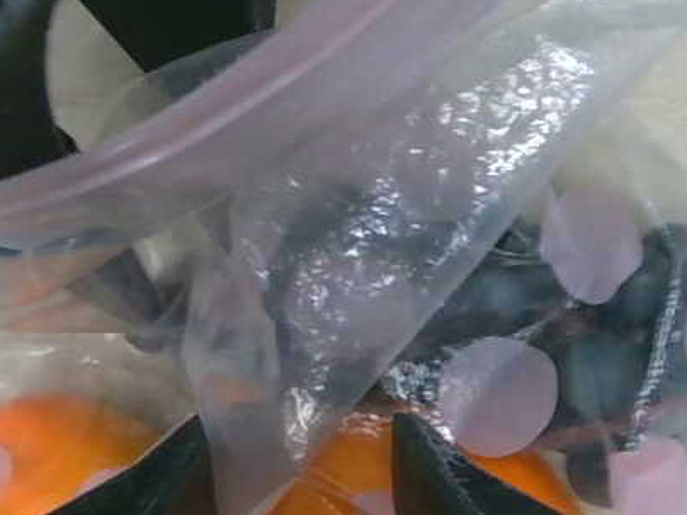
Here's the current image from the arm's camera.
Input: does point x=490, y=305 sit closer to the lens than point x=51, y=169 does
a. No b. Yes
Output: a
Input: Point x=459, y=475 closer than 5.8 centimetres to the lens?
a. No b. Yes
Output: a
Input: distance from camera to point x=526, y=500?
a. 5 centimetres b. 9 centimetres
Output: b
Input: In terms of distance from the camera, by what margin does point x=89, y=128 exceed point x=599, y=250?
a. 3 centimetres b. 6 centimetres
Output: a
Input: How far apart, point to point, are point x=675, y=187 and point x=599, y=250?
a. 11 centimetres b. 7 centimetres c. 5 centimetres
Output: c
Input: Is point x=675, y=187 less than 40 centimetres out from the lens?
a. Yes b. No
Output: a
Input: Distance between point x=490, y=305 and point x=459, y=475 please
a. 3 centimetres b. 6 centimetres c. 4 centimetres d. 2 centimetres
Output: b
